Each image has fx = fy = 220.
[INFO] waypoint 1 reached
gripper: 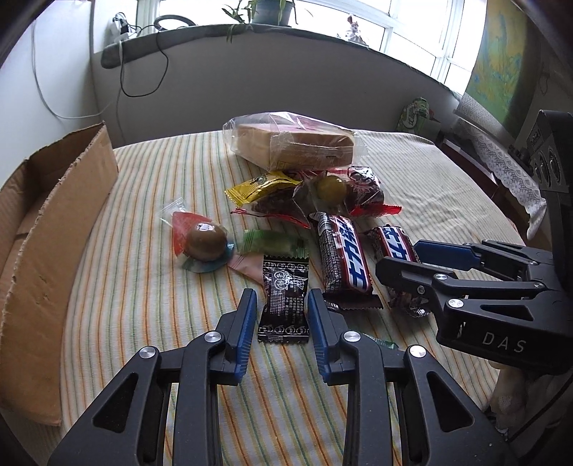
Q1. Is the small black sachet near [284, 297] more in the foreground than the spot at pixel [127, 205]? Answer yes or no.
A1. yes

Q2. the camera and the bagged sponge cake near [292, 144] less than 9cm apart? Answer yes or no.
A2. no

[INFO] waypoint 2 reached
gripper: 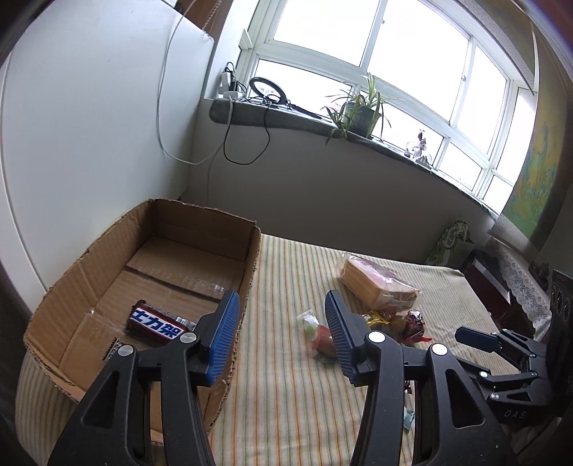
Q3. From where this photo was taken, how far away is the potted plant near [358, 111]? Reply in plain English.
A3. Measured from the camera, the potted plant near [358, 111] is 60.0cm away.

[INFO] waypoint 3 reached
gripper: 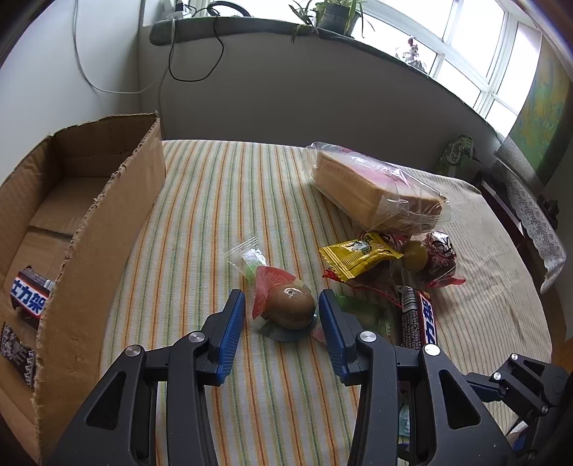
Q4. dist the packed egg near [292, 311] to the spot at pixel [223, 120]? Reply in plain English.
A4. Taking depth into account, the packed egg near [292, 311] and the spot at pixel [223, 120] are 60.2cm apart.

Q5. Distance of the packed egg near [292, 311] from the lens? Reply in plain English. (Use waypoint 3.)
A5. The depth of the packed egg near [292, 311] is 11.1cm.

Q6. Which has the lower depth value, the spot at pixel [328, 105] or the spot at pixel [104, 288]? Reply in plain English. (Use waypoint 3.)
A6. When the spot at pixel [328, 105] and the spot at pixel [104, 288] are compared by distance to the camera, the closer is the spot at pixel [104, 288].

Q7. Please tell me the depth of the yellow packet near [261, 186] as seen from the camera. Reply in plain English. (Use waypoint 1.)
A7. Looking through the camera, the yellow packet near [261, 186] is about 14.2cm away.

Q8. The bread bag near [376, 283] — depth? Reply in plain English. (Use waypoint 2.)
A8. The depth of the bread bag near [376, 283] is 25.7cm.

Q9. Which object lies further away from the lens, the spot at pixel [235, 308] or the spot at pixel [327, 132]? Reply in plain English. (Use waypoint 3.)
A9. Measured from the camera, the farther of the spot at pixel [235, 308] and the spot at pixel [327, 132] is the spot at pixel [327, 132].

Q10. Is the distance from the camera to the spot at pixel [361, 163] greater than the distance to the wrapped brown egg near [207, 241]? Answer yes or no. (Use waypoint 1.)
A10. yes

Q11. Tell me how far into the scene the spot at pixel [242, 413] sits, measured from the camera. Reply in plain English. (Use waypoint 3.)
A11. The camera sees the spot at pixel [242, 413] at a depth of 8.5cm.

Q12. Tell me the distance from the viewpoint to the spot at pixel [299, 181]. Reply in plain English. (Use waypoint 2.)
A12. From where the picture was taken, the spot at pixel [299, 181] is about 71.5cm away.

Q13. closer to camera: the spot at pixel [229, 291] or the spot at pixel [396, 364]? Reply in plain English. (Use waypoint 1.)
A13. Weighing the spot at pixel [229, 291] against the spot at pixel [396, 364] for camera distance, the nearer is the spot at pixel [396, 364].

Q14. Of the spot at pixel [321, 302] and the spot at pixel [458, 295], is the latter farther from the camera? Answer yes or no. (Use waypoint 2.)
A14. yes

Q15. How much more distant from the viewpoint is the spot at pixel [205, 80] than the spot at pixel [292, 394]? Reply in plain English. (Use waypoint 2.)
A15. Subtracting the depth of the spot at pixel [292, 394] from that of the spot at pixel [205, 80] gives 34.8cm.

